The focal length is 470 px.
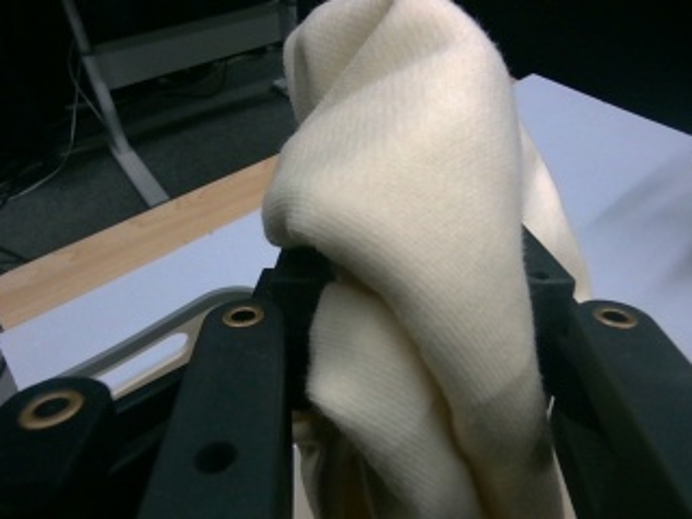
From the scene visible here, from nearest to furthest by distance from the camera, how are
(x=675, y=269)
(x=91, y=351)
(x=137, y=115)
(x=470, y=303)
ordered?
1. (x=470, y=303)
2. (x=91, y=351)
3. (x=675, y=269)
4. (x=137, y=115)

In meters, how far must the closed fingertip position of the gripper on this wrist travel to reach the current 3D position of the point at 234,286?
0.351

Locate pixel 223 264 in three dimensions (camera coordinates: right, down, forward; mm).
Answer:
(-118, 5, 461)

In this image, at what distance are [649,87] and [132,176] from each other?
152.8cm

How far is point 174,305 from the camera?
0.425 meters

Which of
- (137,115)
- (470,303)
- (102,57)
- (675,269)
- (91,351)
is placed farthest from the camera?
(137,115)

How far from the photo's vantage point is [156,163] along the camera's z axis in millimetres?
1741

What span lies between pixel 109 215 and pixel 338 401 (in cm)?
167.7

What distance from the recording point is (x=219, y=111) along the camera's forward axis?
2016 mm

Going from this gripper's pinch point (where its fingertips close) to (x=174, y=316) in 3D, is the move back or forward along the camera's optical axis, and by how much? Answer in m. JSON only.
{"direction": "forward", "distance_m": 0.306}

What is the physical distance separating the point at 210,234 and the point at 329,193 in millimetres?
444

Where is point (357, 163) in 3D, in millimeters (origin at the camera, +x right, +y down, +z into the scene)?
(2, -15, 71)

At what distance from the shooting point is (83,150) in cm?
177.9

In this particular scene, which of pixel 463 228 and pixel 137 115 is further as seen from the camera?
pixel 137 115

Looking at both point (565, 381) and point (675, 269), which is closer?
point (565, 381)

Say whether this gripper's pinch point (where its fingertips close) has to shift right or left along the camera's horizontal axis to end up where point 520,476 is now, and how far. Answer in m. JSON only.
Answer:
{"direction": "right", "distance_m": 0.018}

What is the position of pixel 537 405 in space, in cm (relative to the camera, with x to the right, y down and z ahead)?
(3.1, 2.3, 7.3)

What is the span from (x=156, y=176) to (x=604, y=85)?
141.7cm

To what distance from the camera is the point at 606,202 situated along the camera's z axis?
53.4 centimetres

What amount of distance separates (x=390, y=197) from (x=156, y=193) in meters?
1.650

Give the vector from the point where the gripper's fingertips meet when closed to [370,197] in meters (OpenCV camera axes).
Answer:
(-0.006, -0.005, -0.038)

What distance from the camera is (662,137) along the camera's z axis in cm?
63.5

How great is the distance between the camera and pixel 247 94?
7.000ft

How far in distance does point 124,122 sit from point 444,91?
7.075 feet

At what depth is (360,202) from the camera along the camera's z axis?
69mm

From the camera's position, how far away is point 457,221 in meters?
0.068
